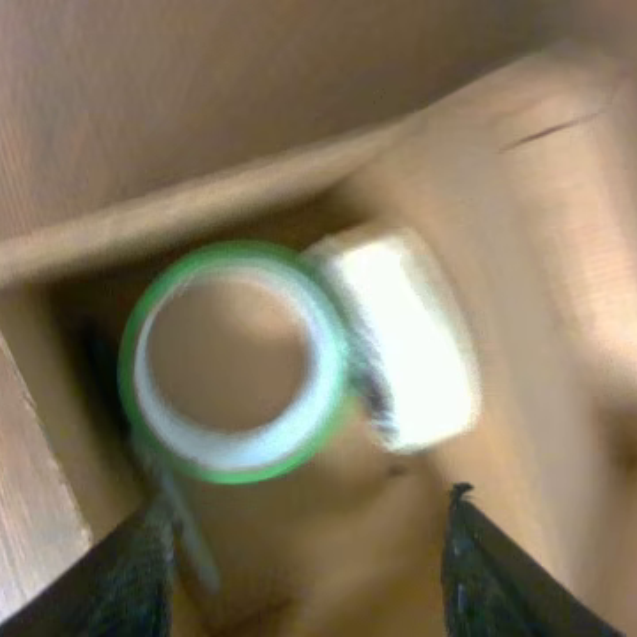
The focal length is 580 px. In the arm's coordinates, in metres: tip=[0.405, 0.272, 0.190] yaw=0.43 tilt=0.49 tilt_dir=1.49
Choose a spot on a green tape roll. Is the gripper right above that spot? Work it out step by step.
Green tape roll: at (230, 459)
Where the gripper would land: (212, 385)
Error right in the picture ≈ 0.006 m
Error up in the picture ≈ -0.028 m
Picture right, in the arm's axes = (cos(yaw), sin(yaw)) = (cos(0.43), sin(0.43)) = (0.909, 0.417)
Picture up, in the arm's axes = (-sin(yaw), cos(yaw)) = (-0.417, 0.909)
Move = error right * picture right + error up * picture up = 0.006 * (0.909, 0.417) + (-0.028) * (-0.417, 0.909) = (0.017, -0.023) m
New position = tip + move = (0.405, 0.272) + (0.017, -0.023) = (0.422, 0.249) m
Distance to move = sqrt(0.017^2 + (-0.023)^2) = 0.029 m
Lined up (within 0.02 m)? 0.029 >= 0.02, so no
